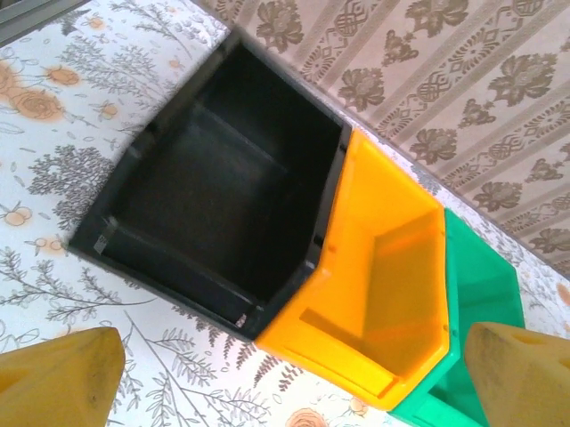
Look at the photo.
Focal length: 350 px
(1) From the TCP, which is closer: the black container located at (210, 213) or the yellow bin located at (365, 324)? Reply in plain English.
Solution: Nearer: the black container
